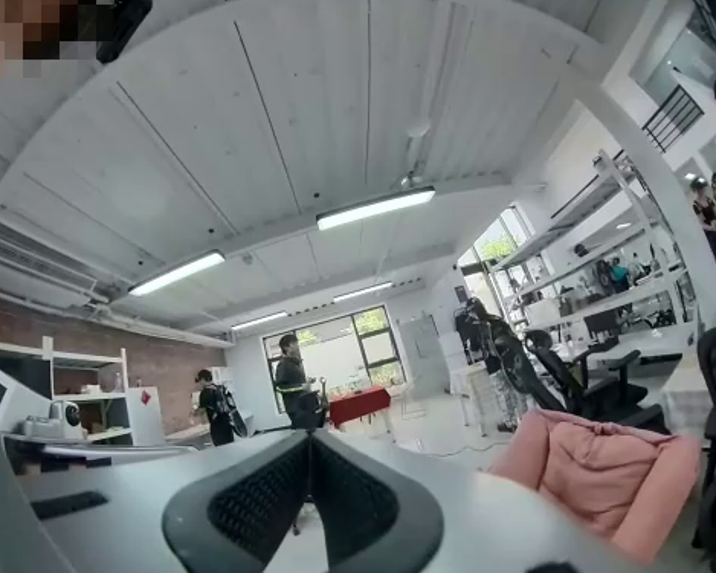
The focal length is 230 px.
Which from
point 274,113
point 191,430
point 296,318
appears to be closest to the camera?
point 274,113

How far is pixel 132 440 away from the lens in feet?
4.796

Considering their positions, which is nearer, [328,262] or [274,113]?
[274,113]

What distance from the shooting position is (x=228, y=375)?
14.340 ft

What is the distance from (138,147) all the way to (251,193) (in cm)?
101.7

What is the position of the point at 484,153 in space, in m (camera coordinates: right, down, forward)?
(1.434, -1.486, 2.352)

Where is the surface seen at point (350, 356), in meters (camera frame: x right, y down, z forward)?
(-0.137, 1.464, 4.673)

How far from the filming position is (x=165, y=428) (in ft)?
8.398

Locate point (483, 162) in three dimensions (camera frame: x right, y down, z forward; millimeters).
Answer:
(1483, -1453, 2500)

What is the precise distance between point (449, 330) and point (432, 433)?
298.5 cm

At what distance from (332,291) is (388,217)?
6.799 feet

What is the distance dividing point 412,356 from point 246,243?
4.294 metres

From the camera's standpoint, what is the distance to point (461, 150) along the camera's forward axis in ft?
7.365

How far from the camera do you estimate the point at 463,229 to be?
13.202 feet

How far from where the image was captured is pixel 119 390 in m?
1.634

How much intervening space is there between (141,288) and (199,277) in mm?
973

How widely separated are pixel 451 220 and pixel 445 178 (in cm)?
112.2

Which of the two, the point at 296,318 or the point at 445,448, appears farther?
the point at 296,318

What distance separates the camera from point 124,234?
5.150 ft

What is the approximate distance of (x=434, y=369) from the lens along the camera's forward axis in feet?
16.689

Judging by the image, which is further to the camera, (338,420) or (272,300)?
(272,300)

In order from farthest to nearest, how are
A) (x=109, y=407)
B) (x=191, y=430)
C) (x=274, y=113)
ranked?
(x=191, y=430)
(x=109, y=407)
(x=274, y=113)

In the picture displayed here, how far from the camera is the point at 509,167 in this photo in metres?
2.667
